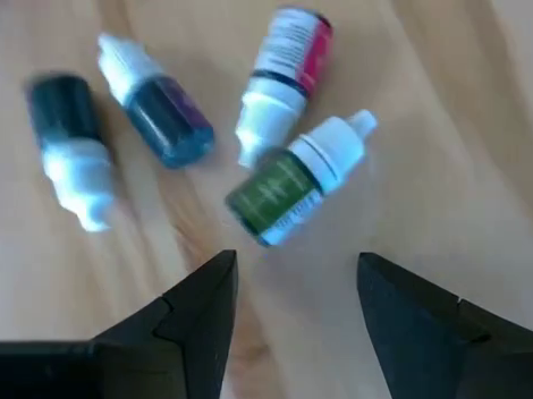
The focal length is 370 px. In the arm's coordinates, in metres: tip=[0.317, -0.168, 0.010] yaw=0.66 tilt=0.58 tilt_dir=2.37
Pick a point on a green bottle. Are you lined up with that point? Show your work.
Green bottle: at (295, 176)
Spot straight below the gripper: (303, 271)
Offset right in the image ≈ -0.001 m
Offset up in the image ≈ 0.025 m
Image right, in the arm's axes = (cos(yaw), sin(yaw)) = (cos(0.66), sin(0.66)) = (0.790, 0.613)
Image up, in the arm's axes = (-sin(yaw), cos(yaw)) = (-0.613, 0.790)
Move = offset right · image right + offset up · image up = -0.001 · (0.790, 0.613) + 0.025 · (-0.613, 0.790) = (-0.016, 0.019) m
New position = tip + move = (0.317, -0.168) + (-0.016, 0.019) = (0.301, -0.149) m
Length of the move = √((-0.016)² + 0.019²) = 0.025 m
Lined up (within 0.02 m)? 0.025 ≥ 0.02, so no
